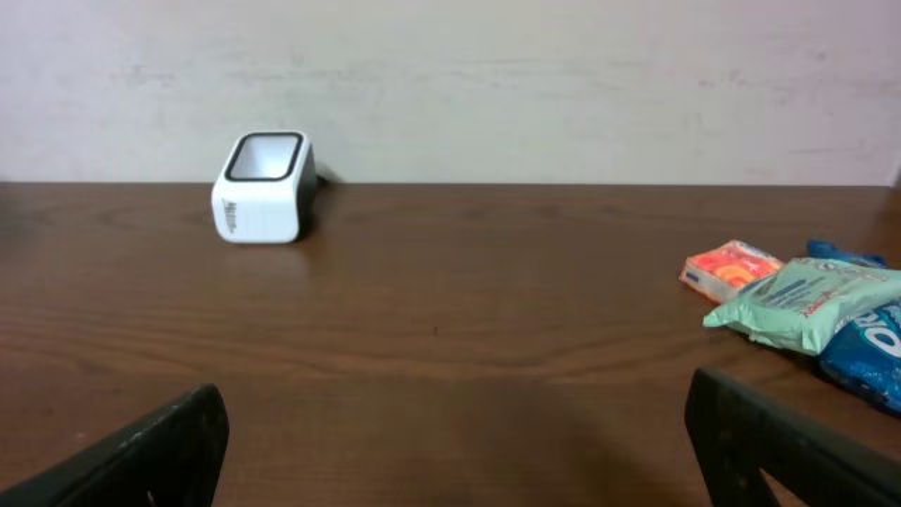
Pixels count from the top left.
how far ahead along the gripper direction is the blue packet @ <862, 352>
(in inches) -> 7.0 in.
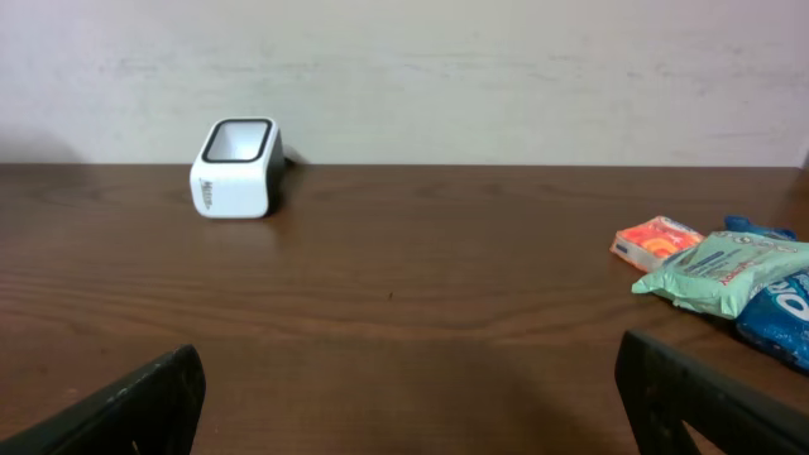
how far ahead along the gripper direction is the packet @ <709, 278>
(in inches) -> 8.4 in.
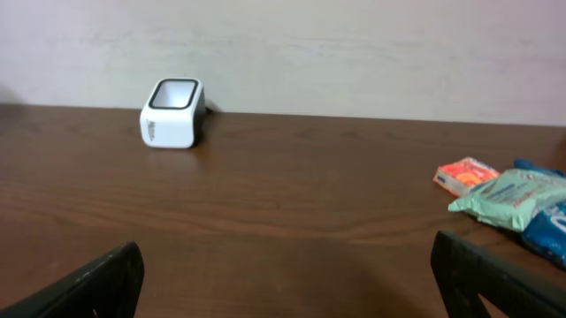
how far ahead along the gripper direction is the blue packet @ <545, 230>
(in inches) -> 6.8 in.
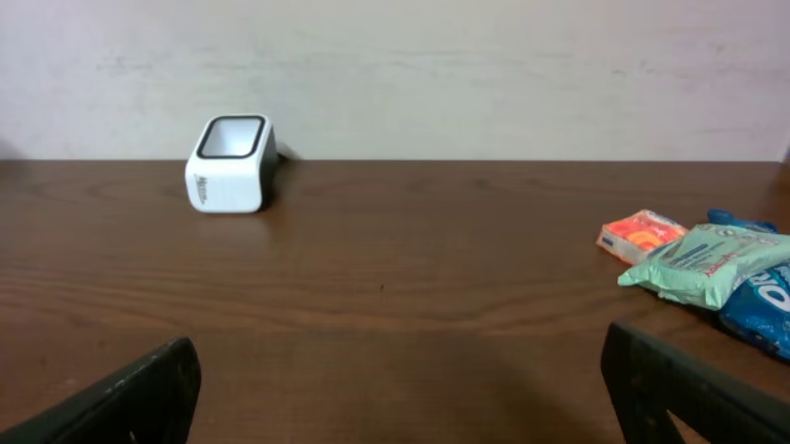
how far ahead along the gripper direction is the blue packet @ <756, 310>
(in inches) -> 6.9 in.
